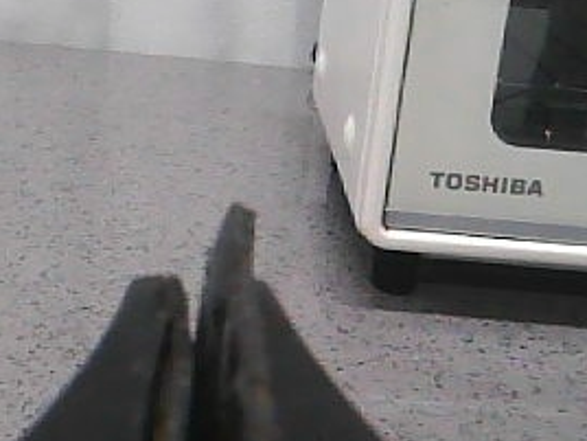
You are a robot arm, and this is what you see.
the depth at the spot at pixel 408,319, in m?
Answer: About 0.407 meters from the camera.
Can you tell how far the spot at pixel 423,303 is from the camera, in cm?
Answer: Maybe 42.1 centimeters.
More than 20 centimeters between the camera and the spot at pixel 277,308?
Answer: No.
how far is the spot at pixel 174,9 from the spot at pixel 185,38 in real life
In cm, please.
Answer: Best guess: 2.3 centimeters.
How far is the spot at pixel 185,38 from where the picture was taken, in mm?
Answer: 778 millimeters, roughly.
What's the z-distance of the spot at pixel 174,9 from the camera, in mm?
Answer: 769 millimeters from the camera.
